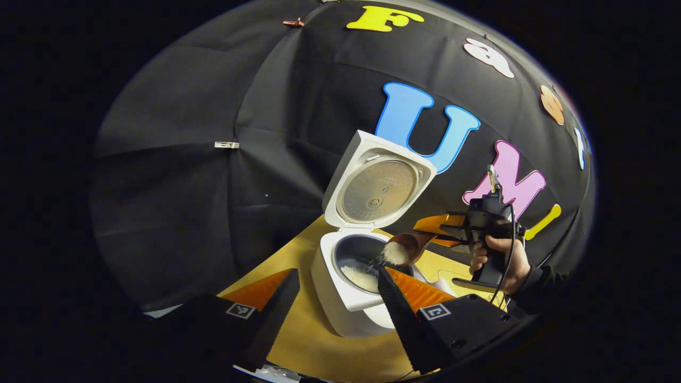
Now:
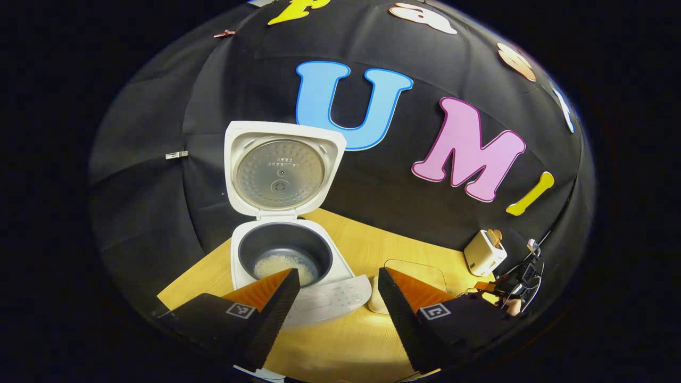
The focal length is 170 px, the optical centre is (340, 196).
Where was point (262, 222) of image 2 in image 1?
[347, 233]
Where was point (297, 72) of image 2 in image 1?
[384, 90]
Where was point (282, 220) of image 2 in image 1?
[364, 233]
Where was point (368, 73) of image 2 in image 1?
[448, 109]
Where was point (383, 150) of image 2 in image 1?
[443, 177]
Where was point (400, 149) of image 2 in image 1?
[456, 179]
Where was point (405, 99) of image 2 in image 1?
[471, 137]
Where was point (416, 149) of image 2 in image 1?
[469, 180]
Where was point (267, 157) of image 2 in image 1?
[380, 173]
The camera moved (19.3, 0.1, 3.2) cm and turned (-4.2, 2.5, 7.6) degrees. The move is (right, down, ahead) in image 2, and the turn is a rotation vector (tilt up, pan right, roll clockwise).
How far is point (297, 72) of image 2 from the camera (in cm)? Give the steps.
Match in image 1: (384, 90)
Lens distortion: too large to triangulate
Depth by eye ≈ 37.1 cm
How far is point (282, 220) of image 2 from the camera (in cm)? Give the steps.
Match in image 1: (364, 233)
Lens distortion: small
Corrected for the turn = (364, 233) rotated by (4.2, -2.5, -7.6) degrees = (360, 217)
Parallax in x = 360 − 282 = 78 px
Pixels from centre = 360 − 340 = 20 px
Depth = (focal length × move right − pixels from centre × move ahead) / parallax = (170 × 19.3 − 20 × 3.2) / 78 = (3281 − 64) / 78 = 3217 / 78 = 41.2 cm
